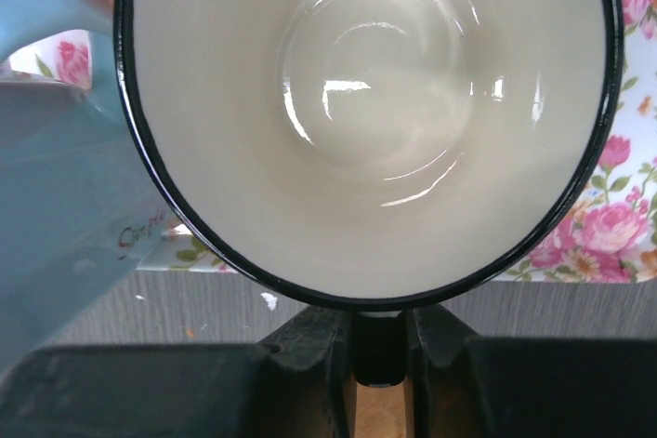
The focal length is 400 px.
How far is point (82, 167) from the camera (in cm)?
10.4
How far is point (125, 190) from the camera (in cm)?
12.2
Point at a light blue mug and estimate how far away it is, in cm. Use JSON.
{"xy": [85, 214], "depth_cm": 10.3}
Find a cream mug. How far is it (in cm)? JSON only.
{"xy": [370, 134], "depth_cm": 13.3}
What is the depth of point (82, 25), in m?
0.075
